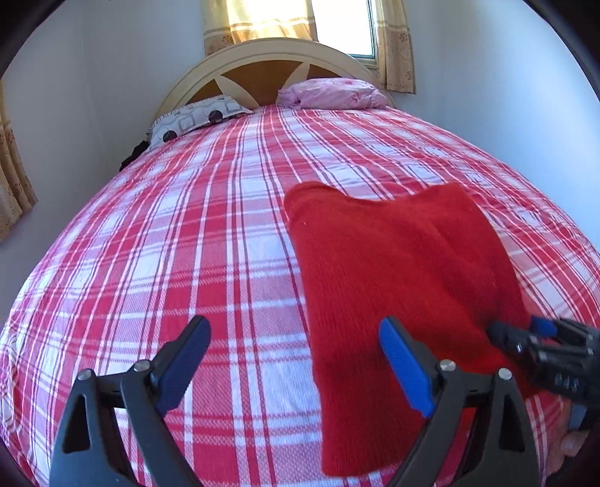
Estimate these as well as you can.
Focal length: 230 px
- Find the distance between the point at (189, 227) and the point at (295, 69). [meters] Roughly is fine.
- 1.53 m
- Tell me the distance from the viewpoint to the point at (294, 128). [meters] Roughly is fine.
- 0.71 m
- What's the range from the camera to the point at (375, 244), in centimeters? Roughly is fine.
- 17 cm
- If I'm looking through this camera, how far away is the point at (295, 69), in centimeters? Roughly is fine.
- 119 cm
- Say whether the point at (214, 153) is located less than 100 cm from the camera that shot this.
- yes
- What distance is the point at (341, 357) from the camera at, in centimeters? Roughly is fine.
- 12 cm
